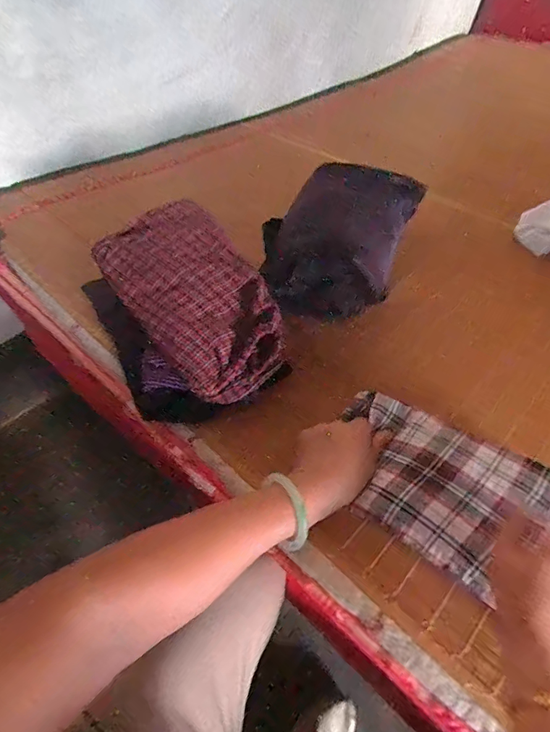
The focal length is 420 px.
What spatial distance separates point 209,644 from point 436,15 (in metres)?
2.064

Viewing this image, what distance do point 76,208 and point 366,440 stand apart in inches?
36.08

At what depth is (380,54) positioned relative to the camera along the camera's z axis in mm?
1520

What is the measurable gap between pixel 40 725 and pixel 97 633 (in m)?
0.054

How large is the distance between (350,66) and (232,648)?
1.703m

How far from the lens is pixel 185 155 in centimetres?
122.8

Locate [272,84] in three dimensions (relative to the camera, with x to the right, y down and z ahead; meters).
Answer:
(-0.007, -0.875, 1.313)

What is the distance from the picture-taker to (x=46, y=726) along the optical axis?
26.8 cm

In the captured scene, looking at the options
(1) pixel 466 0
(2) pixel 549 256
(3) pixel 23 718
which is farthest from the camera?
(1) pixel 466 0

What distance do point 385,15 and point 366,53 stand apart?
12.4cm

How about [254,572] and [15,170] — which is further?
[15,170]

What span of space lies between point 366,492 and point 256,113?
131.4cm

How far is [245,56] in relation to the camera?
1.184 metres

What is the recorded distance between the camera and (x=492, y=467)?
429mm

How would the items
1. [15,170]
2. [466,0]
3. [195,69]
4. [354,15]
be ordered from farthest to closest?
[466,0], [354,15], [195,69], [15,170]

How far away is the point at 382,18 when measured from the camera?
56.65 inches

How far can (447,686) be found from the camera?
0.361 m

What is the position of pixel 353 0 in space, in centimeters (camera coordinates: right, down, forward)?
(24.6, -114.3, 131.9)

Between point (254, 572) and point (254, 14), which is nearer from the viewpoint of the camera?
point (254, 572)

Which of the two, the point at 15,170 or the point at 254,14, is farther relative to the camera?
the point at 254,14

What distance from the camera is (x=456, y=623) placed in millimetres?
382

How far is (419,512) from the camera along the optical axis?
0.406 m

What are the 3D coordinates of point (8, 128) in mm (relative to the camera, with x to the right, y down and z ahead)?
(-402, -360, 638)
